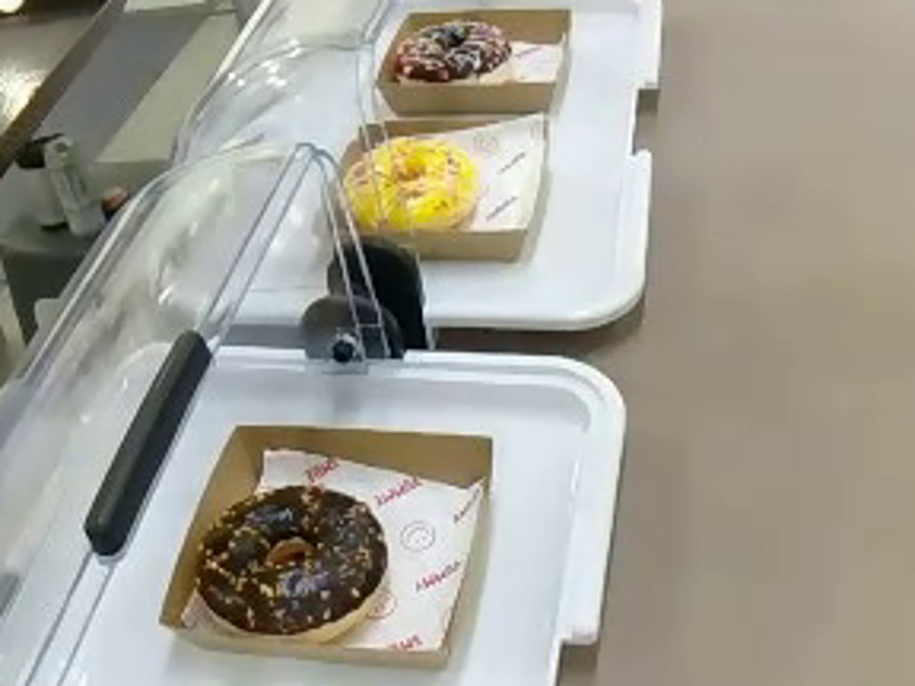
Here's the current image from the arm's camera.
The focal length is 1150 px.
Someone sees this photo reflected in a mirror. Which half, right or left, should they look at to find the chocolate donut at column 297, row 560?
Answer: right
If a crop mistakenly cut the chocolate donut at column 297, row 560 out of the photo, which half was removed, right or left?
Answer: left
